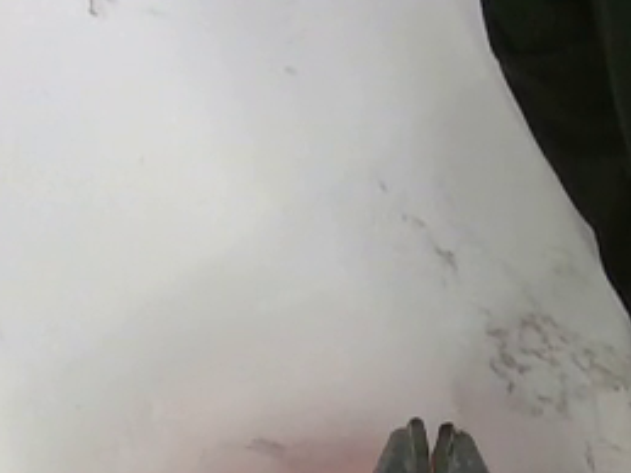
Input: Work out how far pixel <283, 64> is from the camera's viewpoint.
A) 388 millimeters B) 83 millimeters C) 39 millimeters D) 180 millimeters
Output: D
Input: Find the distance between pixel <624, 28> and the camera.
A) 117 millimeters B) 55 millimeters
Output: A
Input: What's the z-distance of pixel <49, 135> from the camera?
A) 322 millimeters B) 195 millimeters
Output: B
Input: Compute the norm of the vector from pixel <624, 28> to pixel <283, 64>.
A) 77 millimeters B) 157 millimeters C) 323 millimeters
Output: A
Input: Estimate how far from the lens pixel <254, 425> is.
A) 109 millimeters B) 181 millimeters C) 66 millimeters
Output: B
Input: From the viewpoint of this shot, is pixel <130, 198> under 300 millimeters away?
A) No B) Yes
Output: B
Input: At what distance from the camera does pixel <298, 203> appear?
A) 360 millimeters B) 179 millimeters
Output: B
